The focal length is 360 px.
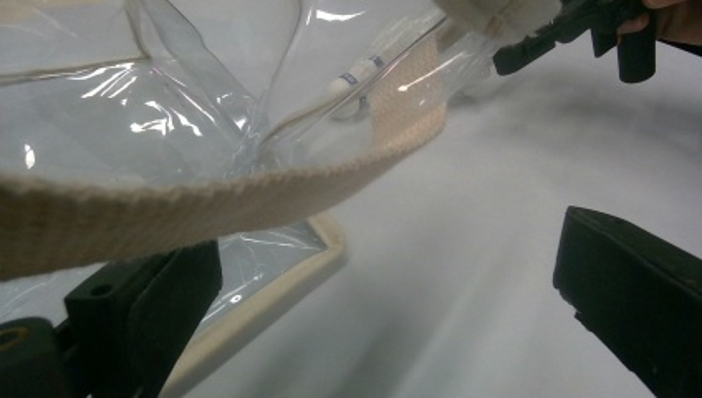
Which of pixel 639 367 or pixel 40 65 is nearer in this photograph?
pixel 639 367

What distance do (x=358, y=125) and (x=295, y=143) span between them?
0.05m

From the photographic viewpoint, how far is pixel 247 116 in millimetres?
247

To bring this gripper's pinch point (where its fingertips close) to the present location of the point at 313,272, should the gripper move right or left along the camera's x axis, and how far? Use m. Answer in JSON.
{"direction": "left", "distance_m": 0.027}

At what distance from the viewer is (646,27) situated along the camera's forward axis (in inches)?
10.70

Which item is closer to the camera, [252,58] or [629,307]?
[629,307]

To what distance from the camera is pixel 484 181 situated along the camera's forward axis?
0.766ft

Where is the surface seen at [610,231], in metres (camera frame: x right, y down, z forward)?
(0.053, 0.007, 0.073)

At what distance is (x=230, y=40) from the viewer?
1.038 feet

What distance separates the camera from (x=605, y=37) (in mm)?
284

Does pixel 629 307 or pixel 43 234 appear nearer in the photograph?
pixel 43 234

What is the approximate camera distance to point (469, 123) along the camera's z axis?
276mm

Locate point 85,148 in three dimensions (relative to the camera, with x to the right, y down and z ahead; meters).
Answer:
(-0.154, -0.030, 0.206)

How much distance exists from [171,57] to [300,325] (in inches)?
9.69

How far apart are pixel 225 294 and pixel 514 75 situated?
1.044 ft

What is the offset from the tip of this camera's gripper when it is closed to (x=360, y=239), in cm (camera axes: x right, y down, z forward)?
(-0.5, 1.4, 7.6)

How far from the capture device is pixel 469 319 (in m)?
0.17

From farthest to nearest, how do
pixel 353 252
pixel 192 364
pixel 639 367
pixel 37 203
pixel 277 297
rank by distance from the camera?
pixel 353 252 → pixel 277 297 → pixel 192 364 → pixel 639 367 → pixel 37 203

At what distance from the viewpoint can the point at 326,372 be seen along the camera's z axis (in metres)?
0.14

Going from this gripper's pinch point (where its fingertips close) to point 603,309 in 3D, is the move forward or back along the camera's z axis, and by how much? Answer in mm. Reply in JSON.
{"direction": "back", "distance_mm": 40}

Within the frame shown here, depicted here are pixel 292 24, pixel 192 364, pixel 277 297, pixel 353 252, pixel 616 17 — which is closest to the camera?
pixel 192 364

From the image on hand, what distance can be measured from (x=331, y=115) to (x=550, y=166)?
0.16 m

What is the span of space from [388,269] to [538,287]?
79 mm

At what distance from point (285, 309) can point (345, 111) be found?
156mm

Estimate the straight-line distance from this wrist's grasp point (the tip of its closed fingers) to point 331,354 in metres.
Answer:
0.07

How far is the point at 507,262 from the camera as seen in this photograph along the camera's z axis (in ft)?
0.63

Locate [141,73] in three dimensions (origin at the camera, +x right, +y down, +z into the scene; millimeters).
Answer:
(-155, -93, 263)
